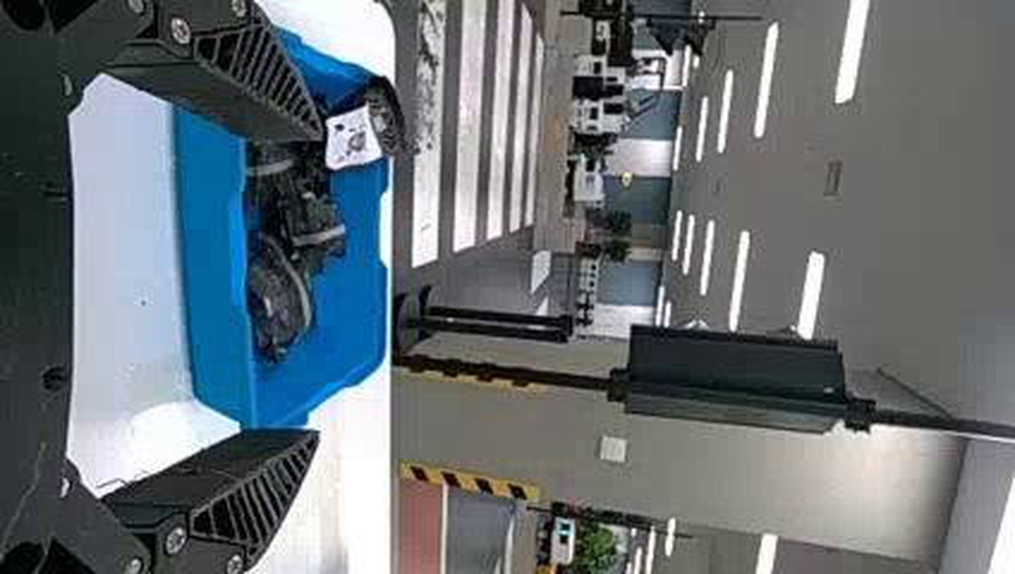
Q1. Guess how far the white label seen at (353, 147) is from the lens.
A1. Its depth is about 49.8 centimeters.

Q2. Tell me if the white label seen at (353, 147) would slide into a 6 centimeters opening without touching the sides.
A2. yes

